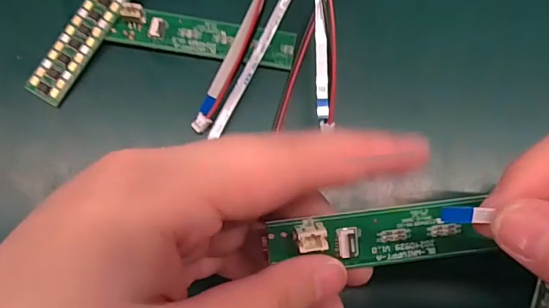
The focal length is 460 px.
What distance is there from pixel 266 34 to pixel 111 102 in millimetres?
73

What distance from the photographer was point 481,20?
216 millimetres

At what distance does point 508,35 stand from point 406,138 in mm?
129

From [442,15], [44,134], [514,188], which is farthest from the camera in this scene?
[442,15]

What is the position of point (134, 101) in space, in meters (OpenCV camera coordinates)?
(-0.061, -0.023, 0.198)

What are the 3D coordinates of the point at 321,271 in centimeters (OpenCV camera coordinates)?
(1.3, 3.3, 12.7)

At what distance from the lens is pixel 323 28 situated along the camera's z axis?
18.2cm

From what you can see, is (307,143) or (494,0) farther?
(494,0)

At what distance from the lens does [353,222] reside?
13.7 cm

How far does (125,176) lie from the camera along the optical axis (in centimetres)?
9.5

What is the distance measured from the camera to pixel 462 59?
212 millimetres

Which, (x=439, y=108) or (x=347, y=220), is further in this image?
(x=439, y=108)

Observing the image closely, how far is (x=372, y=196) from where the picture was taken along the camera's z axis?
0.624 ft

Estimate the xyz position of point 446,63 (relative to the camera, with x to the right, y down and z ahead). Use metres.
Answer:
(0.079, -0.041, 0.212)

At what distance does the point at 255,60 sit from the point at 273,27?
1.6 centimetres

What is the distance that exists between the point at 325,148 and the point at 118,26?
0.129 metres

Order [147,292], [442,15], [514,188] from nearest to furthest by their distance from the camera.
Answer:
[147,292]
[514,188]
[442,15]

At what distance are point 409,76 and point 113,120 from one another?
0.134 m

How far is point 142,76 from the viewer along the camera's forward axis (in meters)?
0.199

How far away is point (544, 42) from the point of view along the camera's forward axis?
21.7 centimetres

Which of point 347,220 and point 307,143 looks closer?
point 307,143

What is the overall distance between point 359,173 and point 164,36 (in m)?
0.121

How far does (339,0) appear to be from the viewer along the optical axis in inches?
8.54
